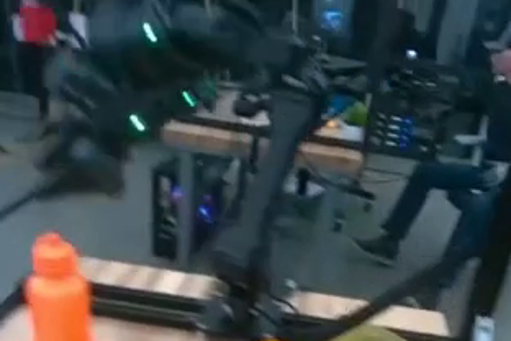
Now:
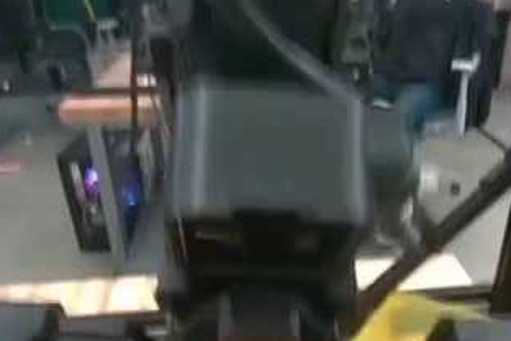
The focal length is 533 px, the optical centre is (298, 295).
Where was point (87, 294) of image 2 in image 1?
[140, 276]
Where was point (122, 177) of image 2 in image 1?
[201, 199]
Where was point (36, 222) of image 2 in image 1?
[123, 220]
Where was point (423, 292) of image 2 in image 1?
[399, 332]
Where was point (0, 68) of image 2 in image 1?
hidden
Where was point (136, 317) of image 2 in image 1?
[171, 298]
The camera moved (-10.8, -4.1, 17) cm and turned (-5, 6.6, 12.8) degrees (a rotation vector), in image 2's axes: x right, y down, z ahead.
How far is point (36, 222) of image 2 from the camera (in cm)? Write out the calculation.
Match in image 1: (123, 220)
Lens distortion: small
Without the rotation = (123, 220) rotated by (5, -6.6, -12.8) degrees = (31, 218)
Parallax in x = 31 − 36 = -5 px, too small to triangulate
Depth ≈ 290.0 cm
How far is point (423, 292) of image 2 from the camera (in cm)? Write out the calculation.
Match in image 1: (399, 332)
Lens distortion: small
Without the rotation = (399, 332) rotated by (5, -6.6, -12.8) degrees = (337, 269)
Parallax in x = 337 − 423 = -86 px
Pixels from centre = 337 − 298 = 39 px
Depth = (focal length × move right − pixels from centre × move ahead) ÷ parallax = (533 × (-10.8) − 39 × 17) ÷ (-86) = (-5756.4 − 663) ÷ (-86) = -6419.4 ÷ (-86) = 74.6 cm
